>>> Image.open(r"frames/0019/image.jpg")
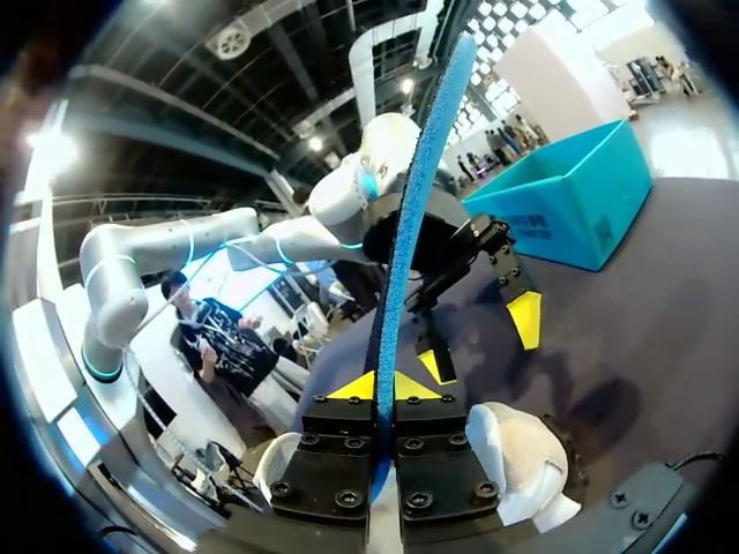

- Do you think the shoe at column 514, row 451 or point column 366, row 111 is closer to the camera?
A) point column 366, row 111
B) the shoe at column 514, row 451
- B
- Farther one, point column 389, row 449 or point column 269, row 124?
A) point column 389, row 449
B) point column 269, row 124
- B
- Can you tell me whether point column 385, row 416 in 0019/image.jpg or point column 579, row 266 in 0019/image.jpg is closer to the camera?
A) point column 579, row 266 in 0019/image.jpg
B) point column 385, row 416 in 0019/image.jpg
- B
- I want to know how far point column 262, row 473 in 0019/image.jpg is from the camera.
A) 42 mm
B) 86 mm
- B
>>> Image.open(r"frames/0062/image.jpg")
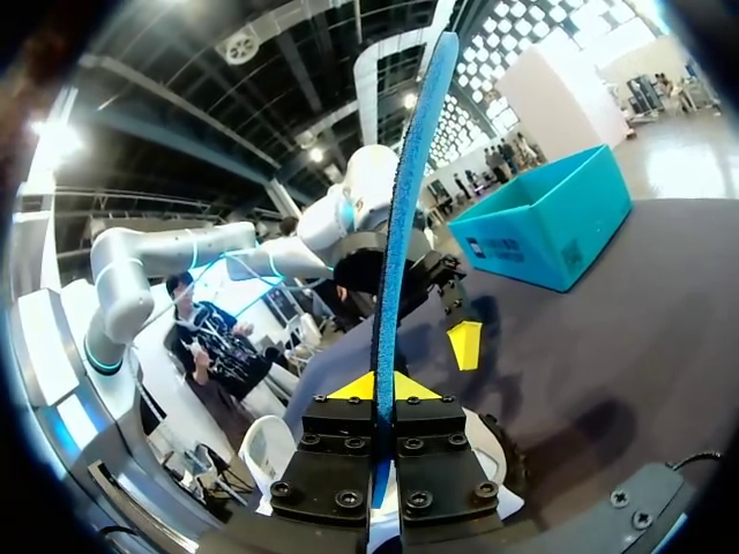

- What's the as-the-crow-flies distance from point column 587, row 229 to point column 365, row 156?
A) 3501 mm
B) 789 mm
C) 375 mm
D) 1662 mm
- C
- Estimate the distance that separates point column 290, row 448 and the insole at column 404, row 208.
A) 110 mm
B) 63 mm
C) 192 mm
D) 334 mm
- C
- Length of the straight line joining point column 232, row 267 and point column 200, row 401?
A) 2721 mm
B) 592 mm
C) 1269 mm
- A
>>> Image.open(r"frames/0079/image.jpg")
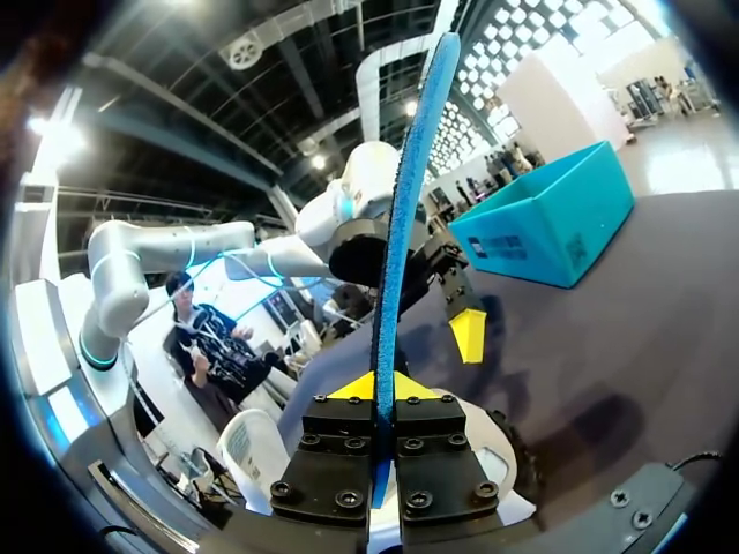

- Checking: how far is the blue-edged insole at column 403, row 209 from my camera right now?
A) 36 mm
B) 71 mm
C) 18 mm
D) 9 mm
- B
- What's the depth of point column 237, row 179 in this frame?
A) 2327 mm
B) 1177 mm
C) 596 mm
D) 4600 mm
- D
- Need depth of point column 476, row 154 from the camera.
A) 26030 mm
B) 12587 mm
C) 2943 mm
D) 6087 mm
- D
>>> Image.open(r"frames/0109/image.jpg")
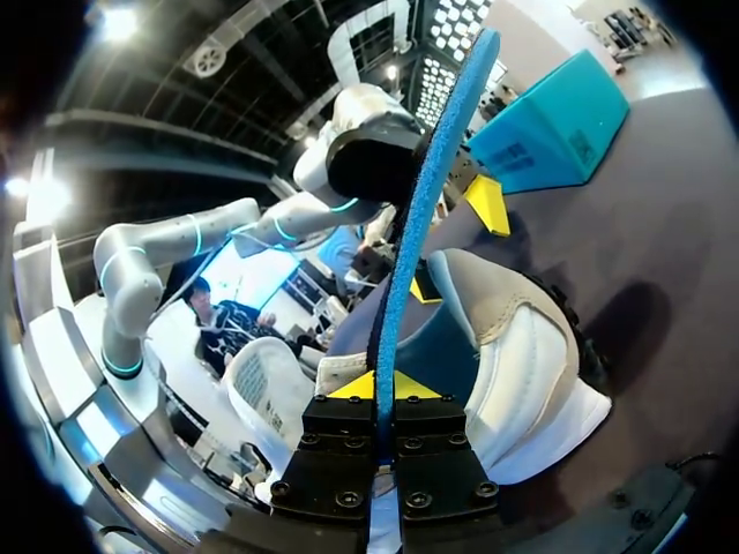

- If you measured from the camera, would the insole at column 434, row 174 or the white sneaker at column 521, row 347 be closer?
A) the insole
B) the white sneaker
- A
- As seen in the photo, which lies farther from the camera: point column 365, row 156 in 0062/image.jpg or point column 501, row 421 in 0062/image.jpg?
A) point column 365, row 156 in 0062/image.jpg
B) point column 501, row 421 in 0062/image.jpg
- A
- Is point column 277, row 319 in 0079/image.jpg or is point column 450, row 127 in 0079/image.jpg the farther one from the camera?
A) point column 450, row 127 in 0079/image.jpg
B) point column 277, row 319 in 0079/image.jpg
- A
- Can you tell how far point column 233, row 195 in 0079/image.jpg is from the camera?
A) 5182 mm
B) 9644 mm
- A
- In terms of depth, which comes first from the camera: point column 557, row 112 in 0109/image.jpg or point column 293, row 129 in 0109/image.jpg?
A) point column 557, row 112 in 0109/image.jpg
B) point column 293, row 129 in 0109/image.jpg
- A
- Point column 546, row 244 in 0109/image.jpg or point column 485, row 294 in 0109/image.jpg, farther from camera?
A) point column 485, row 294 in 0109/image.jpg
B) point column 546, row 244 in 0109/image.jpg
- B
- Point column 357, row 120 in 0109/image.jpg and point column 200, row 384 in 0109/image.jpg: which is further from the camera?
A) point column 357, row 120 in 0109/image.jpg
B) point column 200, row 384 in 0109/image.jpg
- B
